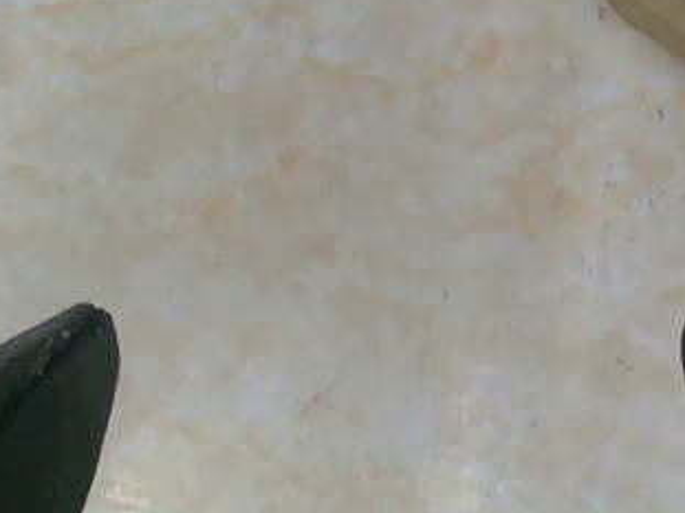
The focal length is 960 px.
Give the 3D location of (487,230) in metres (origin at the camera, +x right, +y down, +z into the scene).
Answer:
(0.070, -0.013, 0.453)

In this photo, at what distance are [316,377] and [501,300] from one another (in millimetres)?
99

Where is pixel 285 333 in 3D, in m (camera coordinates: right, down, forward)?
(-0.027, 0.037, 0.481)

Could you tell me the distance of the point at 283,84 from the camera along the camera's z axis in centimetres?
49.0

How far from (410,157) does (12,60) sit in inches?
9.34

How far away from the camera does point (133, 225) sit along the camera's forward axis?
1.674 ft

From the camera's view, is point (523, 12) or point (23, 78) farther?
point (23, 78)

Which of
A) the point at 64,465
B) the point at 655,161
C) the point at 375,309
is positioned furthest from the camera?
the point at 375,309

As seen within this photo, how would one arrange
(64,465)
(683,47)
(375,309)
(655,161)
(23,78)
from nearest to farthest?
(64,465) < (683,47) < (655,161) < (375,309) < (23,78)

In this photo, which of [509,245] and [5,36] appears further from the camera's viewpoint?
[5,36]

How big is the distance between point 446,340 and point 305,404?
77 millimetres

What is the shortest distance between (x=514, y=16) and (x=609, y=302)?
0.146m

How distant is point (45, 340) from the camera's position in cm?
12.8

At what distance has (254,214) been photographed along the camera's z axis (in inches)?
19.29

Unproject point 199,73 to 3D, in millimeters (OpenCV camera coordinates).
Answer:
(-75, -97, 505)

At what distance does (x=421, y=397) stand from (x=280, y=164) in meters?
0.136

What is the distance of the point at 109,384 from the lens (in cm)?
15.2

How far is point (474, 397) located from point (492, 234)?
77 millimetres

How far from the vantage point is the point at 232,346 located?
0.489 meters

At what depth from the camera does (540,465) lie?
439 mm

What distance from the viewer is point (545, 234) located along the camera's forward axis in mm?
445

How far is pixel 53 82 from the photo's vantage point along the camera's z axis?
531 mm

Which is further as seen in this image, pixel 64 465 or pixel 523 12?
pixel 523 12
